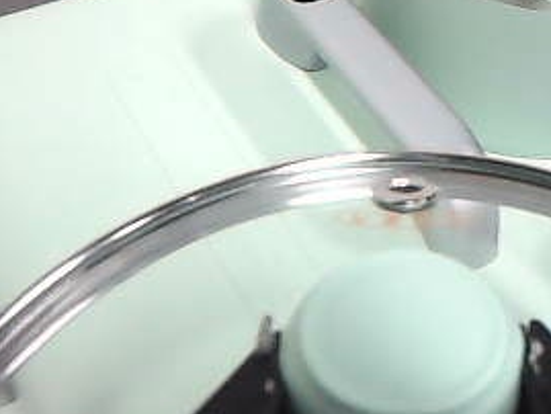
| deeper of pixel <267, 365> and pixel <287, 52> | pixel <287, 52> |
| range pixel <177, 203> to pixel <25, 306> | 3.3 centimeters |
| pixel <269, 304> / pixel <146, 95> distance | 19.4 centimeters |
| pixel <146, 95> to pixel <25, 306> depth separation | 19.2 centimeters |
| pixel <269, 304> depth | 19.1 centimeters |
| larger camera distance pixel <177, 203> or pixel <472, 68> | pixel <472, 68> |
